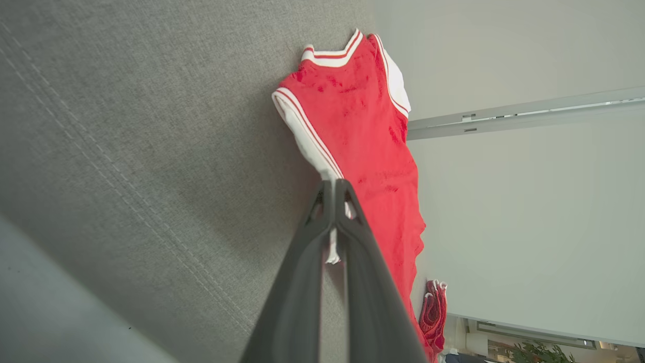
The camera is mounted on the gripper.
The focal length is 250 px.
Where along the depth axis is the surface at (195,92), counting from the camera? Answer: The surface at (195,92) appears at a camera distance of 16.5 centimetres.
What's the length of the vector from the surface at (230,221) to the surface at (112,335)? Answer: As the crow flies, the surface at (230,221) to the surface at (112,335) is 9.7 centimetres.
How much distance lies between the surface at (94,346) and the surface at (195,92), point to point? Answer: Measured point to point, the surface at (94,346) and the surface at (195,92) are 16.6 centimetres apart.
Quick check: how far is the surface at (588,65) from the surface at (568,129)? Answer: distance from the surface at (588,65) to the surface at (568,129) is roughly 17.7 centimetres
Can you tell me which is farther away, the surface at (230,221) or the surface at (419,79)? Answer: Out of the surface at (230,221) and the surface at (419,79), the one further from the camera is the surface at (419,79).
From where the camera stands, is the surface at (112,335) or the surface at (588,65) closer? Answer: Of the surface at (112,335) and the surface at (588,65), the shallower in depth is the surface at (112,335).
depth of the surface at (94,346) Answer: Measured from the camera, the surface at (94,346) is 14.4 centimetres away.
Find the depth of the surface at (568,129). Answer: In this image, the depth of the surface at (568,129) is roughly 67.1 centimetres.
